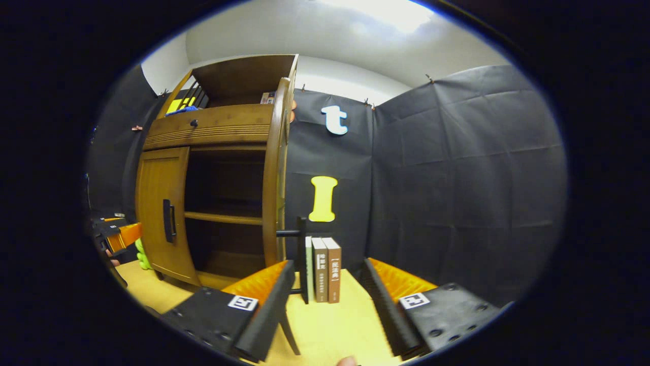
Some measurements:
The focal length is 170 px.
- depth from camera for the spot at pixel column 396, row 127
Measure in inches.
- 39.8 inches.
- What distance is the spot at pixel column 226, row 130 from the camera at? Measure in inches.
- 15.3 inches.
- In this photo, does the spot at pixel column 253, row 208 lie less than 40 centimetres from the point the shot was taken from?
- No.
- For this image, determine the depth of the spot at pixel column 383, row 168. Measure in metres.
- 1.074 metres.
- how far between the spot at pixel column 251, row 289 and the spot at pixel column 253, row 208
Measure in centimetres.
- 67.9 centimetres.
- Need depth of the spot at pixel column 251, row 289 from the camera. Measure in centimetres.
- 8.0 centimetres.
